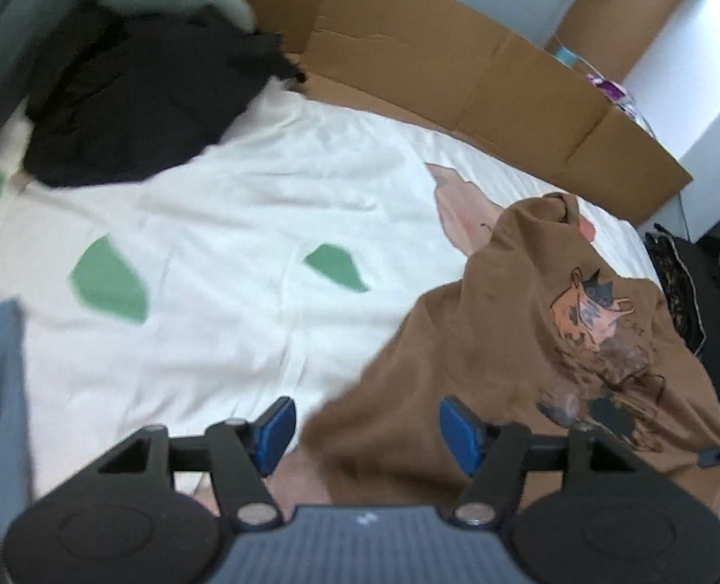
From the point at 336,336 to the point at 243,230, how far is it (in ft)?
0.399

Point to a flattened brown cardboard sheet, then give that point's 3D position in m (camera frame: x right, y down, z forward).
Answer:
(471,74), at (0.171, -0.344, 0.497)

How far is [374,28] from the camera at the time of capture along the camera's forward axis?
48.4 centimetres

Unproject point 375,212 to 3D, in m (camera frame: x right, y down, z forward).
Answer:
(0.016, -0.083, 0.384)

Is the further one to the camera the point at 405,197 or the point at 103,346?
the point at 405,197

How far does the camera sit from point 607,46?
1.899ft

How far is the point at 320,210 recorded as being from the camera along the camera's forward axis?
0.357m

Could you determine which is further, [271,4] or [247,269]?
[271,4]

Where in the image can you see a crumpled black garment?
(140, 99)

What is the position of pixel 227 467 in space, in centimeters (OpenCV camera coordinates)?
(-3.0, 3.8, 7.3)

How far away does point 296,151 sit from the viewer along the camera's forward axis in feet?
1.287

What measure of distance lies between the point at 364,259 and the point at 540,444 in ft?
0.876

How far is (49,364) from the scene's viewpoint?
0.183m

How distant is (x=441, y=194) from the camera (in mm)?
444

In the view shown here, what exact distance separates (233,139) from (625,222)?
68.4cm

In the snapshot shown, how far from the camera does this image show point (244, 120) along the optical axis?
366mm

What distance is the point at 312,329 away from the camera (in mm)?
275

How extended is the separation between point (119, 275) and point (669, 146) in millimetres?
878

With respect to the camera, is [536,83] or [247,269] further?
[536,83]

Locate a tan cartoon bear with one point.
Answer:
[587,316]
